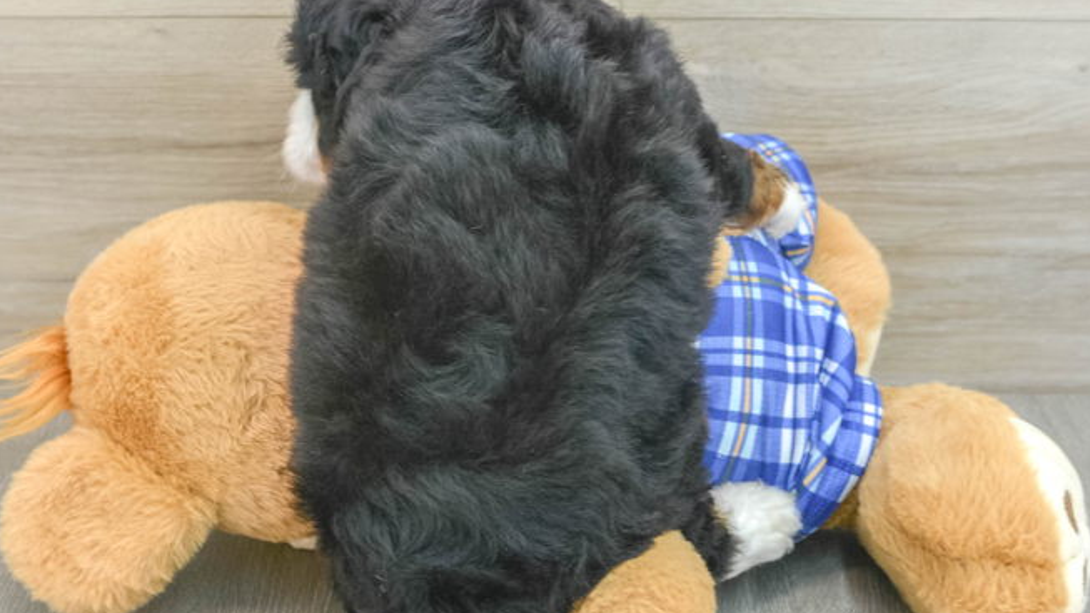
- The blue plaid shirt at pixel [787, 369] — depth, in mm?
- 513 mm
